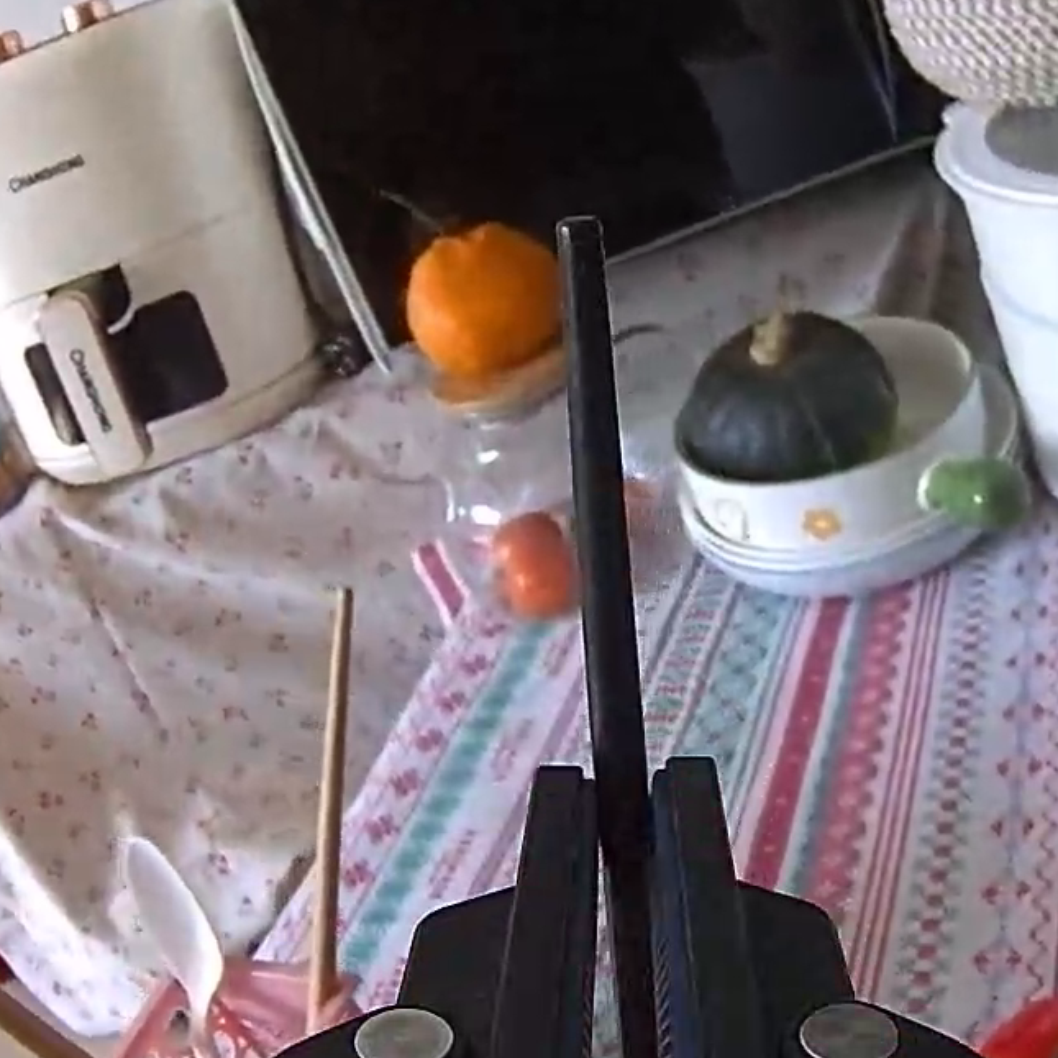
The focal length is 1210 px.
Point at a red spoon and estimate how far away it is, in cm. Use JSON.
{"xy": [1022, 1039], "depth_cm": 33.5}
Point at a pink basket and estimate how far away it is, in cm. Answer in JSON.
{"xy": [218, 1039], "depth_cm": 36.1}
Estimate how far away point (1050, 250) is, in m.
0.454
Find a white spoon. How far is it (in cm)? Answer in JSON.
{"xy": [169, 907], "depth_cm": 34.4}
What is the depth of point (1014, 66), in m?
0.509
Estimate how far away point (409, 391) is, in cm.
78.3
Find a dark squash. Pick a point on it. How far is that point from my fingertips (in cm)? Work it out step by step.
Where the fingertips would meet: at (632, 797), depth ≈ 12.9 cm
Dark squash: at (793, 415), depth ≈ 55.1 cm
Forward = object depth − fingertip depth = 55.1 − 12.9 = 42.2 cm
Right of the fingertips ≈ 7.7 cm
Down from the fingertips ≈ -5.9 cm
Straight-line distance = √(forward² + right² + down²) = √(42.2² + 7.7² + (-5.9)²) = 43.3 cm
